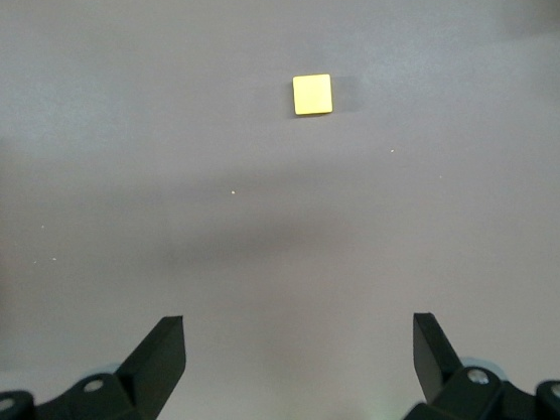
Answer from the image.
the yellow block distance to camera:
0.523 m
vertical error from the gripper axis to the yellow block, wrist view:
0.137 m up
